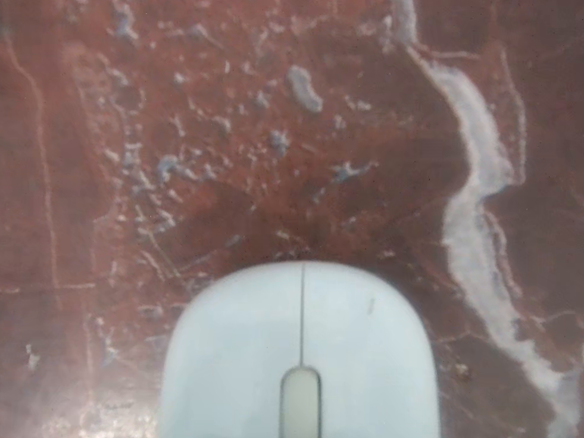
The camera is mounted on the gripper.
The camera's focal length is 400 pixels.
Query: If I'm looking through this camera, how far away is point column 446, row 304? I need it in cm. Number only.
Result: 9.6
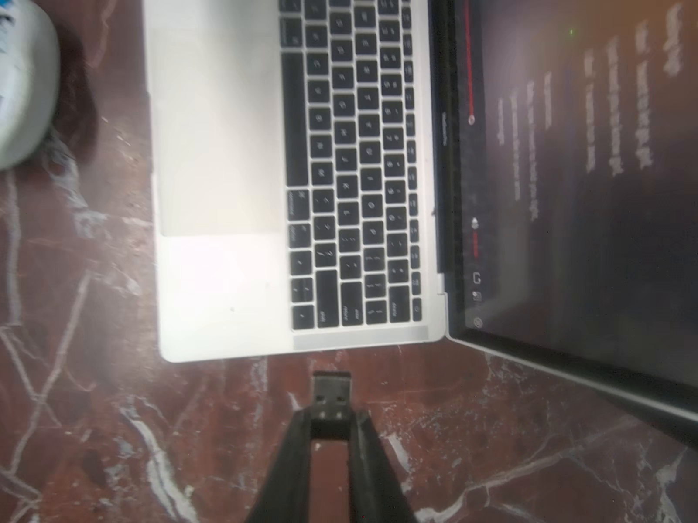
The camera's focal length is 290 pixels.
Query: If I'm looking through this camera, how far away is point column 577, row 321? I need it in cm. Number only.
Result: 16.2
